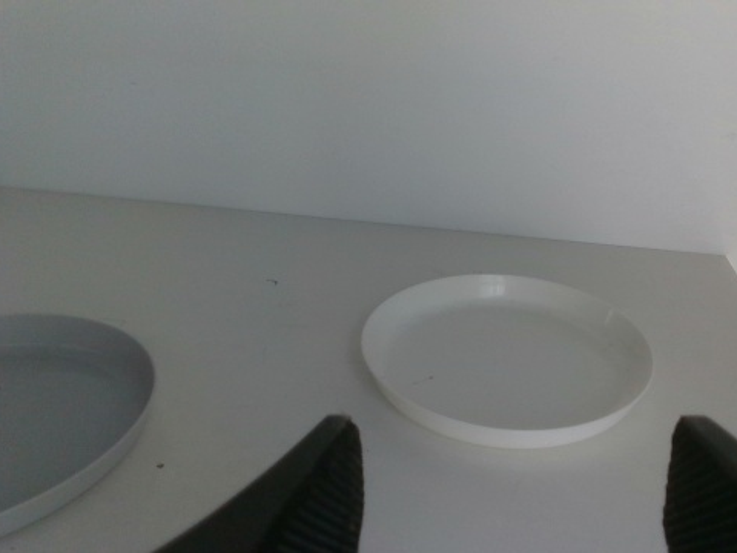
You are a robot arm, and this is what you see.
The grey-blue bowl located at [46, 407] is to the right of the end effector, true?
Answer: no
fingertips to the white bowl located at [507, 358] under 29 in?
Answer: yes
